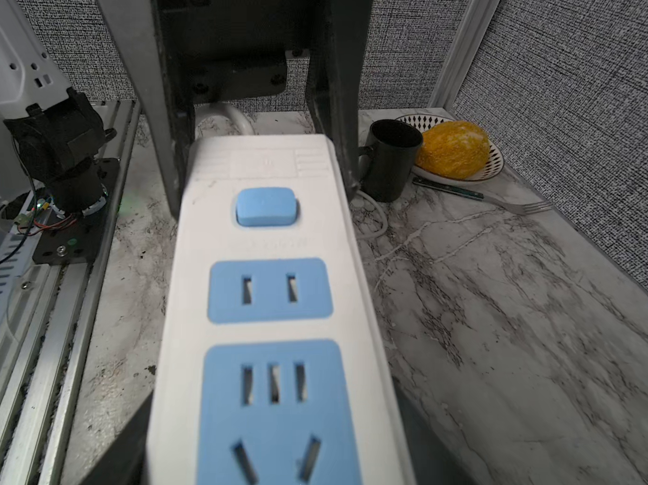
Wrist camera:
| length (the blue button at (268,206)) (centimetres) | 2 |
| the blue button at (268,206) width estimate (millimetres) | 15 |
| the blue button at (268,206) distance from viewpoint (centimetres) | 11 |
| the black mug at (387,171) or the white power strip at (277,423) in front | white power strip |
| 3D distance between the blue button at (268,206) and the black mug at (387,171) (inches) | 17 |
